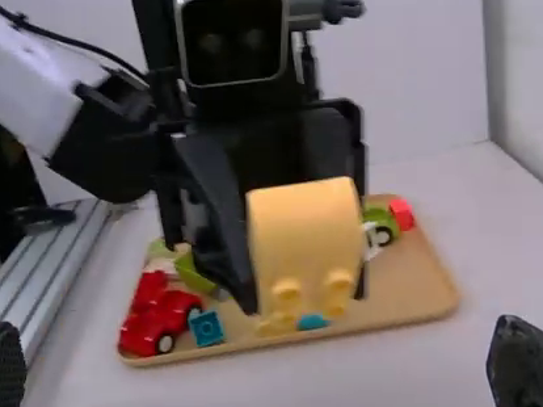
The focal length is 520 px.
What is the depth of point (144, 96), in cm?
31.7
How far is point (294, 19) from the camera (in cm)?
21.5
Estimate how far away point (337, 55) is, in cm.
83.2
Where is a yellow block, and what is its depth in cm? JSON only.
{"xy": [306, 225], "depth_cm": 14.9}
